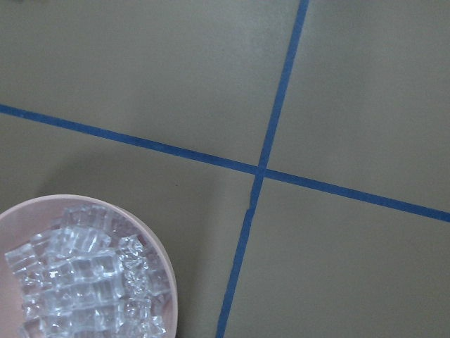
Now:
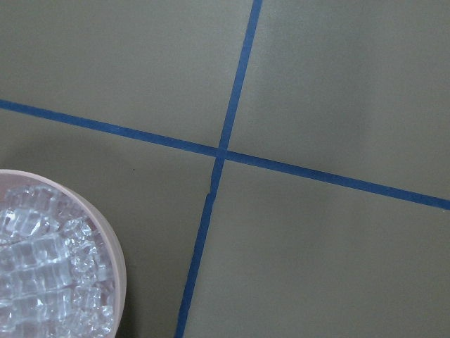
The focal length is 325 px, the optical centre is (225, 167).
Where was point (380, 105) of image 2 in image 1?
[414, 128]
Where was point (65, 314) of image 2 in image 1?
[120, 323]
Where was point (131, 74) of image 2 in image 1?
[174, 94]
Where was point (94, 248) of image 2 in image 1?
[145, 263]
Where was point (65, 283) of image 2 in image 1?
[118, 294]
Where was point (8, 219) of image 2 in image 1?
[68, 236]
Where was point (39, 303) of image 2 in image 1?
[96, 313]
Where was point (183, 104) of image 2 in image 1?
[224, 123]
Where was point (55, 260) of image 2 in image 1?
[110, 274]
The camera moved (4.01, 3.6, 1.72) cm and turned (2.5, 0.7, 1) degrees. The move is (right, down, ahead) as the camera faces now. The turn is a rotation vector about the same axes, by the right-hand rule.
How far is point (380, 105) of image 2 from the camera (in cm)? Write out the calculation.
Same point in image 1: (414, 128)
Lens distortion: small
Without the rotation = (414, 128) rotated by (-2.5, -0.7, -1) degrees = (407, 139)
Parallax in y = 139 - 105 = 34 px
Pixels from centre = 139 - 167 = -28 px
Depth = (focal length * move down - pixels from centre * move ahead) / parallax = (325 * 3.6 - (-28) * 1.72) / 34 = (1170 - (-48.16)) / 34 = 1218.16 / 34 = 35.8 cm
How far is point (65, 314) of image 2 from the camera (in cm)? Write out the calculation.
Same point in image 1: (120, 323)
Lens distortion: small
Without the rotation = (120, 323) rotated by (-2.5, -0.7, -1) degrees = (116, 343)
Parallax in x = 116 - 65 = 51 px
Pixels from centre = 116 - 225 = -109 px
Depth = (focal length * move right - pixels from centre * move ahead) / parallax = (325 * 4.01 - (-109) * 1.72) / 51 = (1303.25 - (-187.48)) / 51 = 1490.73 / 51 = 29.2 cm
